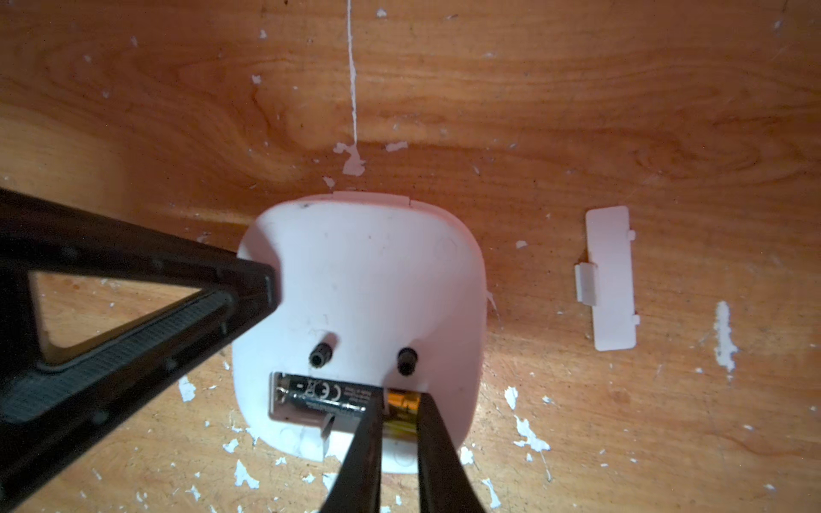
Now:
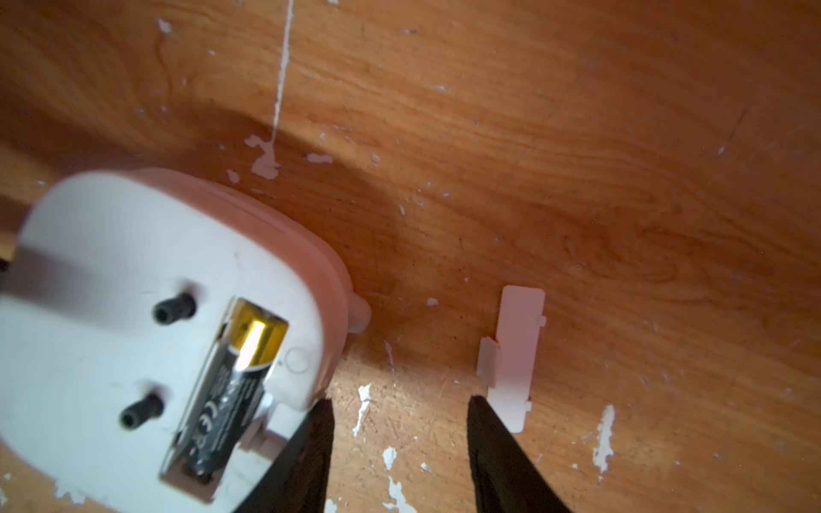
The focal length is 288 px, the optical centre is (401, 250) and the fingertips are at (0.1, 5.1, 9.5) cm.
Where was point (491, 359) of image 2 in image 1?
[590, 282]
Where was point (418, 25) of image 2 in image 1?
[457, 9]
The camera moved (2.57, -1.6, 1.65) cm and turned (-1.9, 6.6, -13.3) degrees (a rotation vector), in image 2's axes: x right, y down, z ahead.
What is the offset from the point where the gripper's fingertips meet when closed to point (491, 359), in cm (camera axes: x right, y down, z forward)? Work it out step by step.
In image 1: (590, 282)
Lens distortion: small, but non-square pixels can throw off triangulation
Depth ≈ 11.9 cm
Right of the camera ≈ 3.7 cm
Down from the camera ≈ 4.2 cm
Offset = (right, down, depth) - fingertips = (3.7, 4.2, 11.9) - (0.1, 5.1, 9.5) = (3.6, -0.9, 2.4) cm
Would closing now pinch that exact spot? no
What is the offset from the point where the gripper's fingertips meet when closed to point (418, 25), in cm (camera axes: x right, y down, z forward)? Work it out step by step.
In image 1: (457, 9)
Lens distortion: small
With the camera's turn undone = (457, 9) rotated by (1.9, -6.6, 13.3) degrees = (479, 15)
Parallax in x = 479 - 418 = 61 px
Pixels from centre = 479 - 401 = 78 px
Depth = (focal length × move right - pixels from centre × move ahead) / parallax = (288 × 2.57 - 78 × 1.65) / 61 = (740.16 - 128.7) / 61 = 611.46 / 61 = 10.0 cm
Right of the camera ≈ 0.6 cm
Down from the camera ≈ -7.3 cm
Offset = (right, down, depth) - fingertips = (0.6, -7.3, 10.0) - (0.1, 5.1, 9.5) = (0.5, -12.4, 0.5) cm
Would closing now pinch that exact spot? no
